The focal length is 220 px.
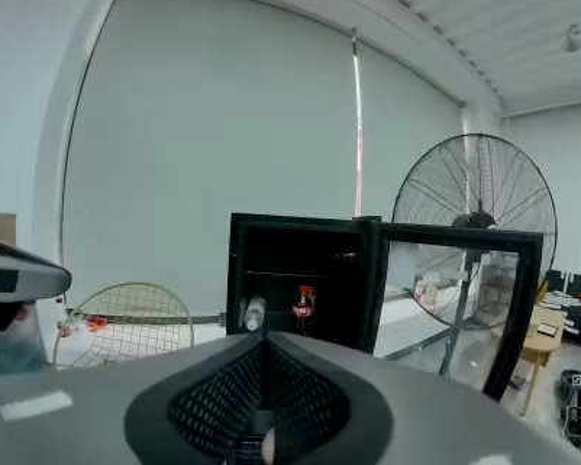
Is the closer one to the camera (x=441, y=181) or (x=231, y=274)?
(x=231, y=274)

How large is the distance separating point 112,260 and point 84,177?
0.441m

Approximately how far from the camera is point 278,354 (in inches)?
3.77

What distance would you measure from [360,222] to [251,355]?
1.761 feet

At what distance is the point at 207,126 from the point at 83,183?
70.8cm

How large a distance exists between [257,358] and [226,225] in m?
1.072

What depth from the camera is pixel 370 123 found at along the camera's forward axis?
1.497 metres

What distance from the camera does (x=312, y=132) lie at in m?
1.290

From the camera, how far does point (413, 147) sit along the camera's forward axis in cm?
173.1

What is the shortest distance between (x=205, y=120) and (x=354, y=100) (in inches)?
42.12

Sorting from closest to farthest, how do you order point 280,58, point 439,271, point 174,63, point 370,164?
point 439,271
point 174,63
point 280,58
point 370,164

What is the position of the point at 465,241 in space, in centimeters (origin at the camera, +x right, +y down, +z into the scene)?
(37.7, 2.1, 41.1)

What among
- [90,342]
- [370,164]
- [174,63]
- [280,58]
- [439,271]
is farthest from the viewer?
[370,164]

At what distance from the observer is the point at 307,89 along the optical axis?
4.135 feet

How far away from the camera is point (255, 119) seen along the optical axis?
3.716 ft

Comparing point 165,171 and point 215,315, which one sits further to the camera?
point 215,315

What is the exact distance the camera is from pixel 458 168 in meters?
0.794

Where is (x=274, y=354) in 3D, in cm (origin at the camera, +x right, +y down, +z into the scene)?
(-0.7, 5.9, 9.8)

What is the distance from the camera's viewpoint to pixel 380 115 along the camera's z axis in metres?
1.543

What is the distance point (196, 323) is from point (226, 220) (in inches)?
23.39

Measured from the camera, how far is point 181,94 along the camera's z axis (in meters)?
0.947

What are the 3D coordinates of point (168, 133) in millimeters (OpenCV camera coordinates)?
(-610, -502, 945)

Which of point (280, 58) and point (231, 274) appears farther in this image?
point (280, 58)
